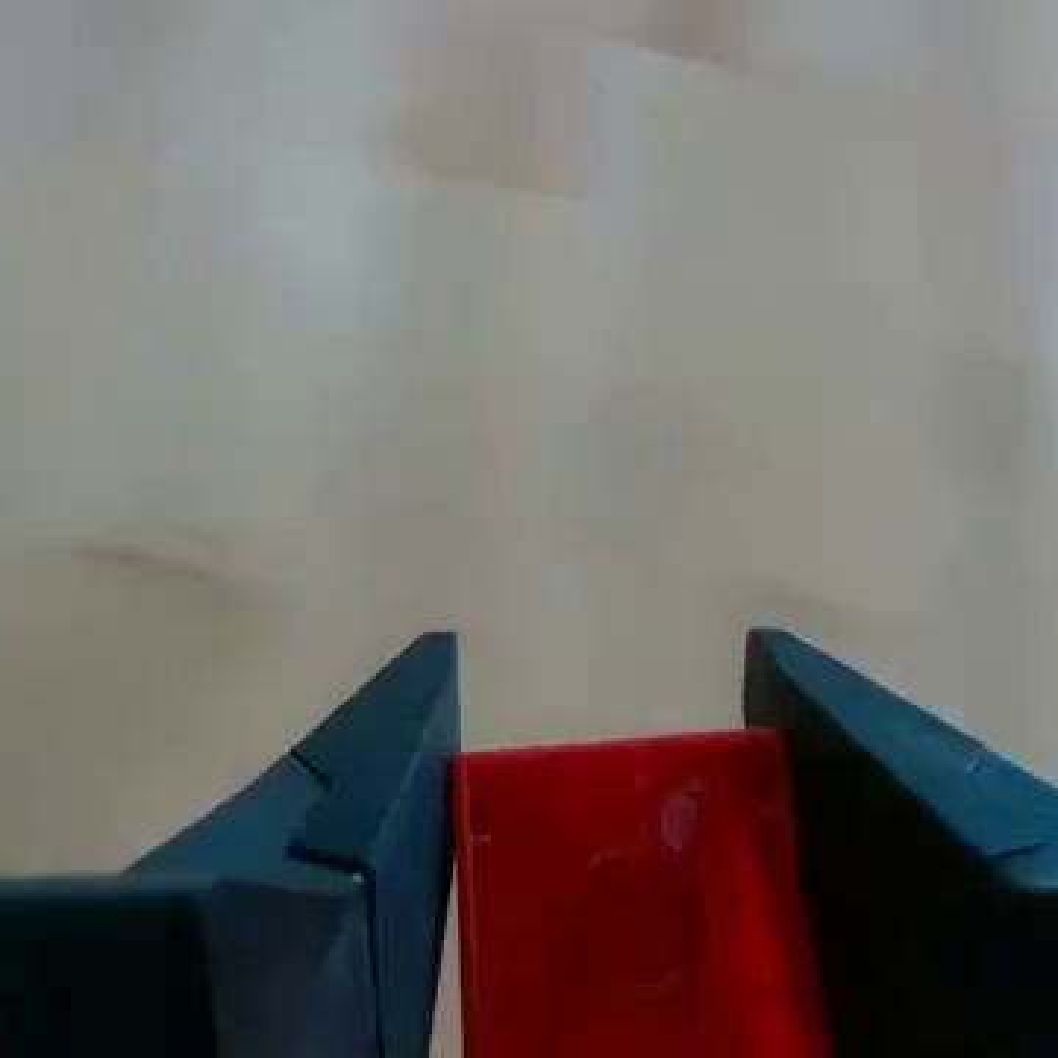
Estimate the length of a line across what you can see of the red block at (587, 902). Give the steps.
True size ≈ 2.8 cm
Opposite edges: (462, 908), (797, 892)
Size in pixels = √((797 - 462)² + (908 - 892)²) = 335 px
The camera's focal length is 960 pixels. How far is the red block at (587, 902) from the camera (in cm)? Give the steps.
Distance from the camera = focal length × true size / size in pixels = 960 × 2.8 / 335 = 8.0 cm
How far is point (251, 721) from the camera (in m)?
0.15
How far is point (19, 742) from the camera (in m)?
0.14
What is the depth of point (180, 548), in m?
0.16
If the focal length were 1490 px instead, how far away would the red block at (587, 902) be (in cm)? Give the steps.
Distance from the camera = focal length × true size / size in pixels = 1490 × 2.8 / 335 = 12.5 cm
